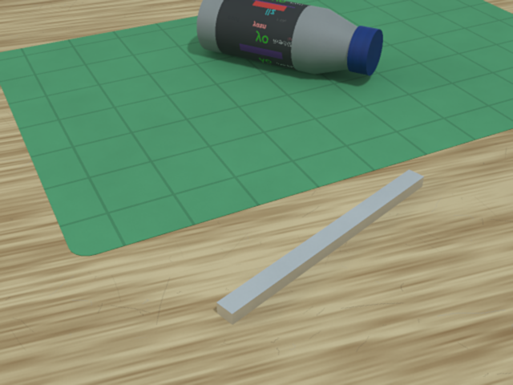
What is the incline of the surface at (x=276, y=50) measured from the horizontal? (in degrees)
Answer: Roughly 84°
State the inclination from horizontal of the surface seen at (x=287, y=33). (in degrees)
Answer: Roughly 62°
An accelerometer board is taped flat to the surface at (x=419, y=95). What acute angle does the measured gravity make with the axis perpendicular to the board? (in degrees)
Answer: Roughly 0°
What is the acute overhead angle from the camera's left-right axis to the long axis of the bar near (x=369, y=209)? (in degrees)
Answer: Roughly 45°
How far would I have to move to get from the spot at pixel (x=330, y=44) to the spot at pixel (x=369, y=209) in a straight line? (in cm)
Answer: Roughly 14.6 centimeters
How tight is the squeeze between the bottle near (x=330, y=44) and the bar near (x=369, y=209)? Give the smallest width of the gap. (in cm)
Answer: Roughly 10.0 centimeters
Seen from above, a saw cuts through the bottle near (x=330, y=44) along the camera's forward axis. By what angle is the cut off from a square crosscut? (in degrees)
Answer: Roughly 28°
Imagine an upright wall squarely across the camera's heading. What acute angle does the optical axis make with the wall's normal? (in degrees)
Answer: Roughly 36°
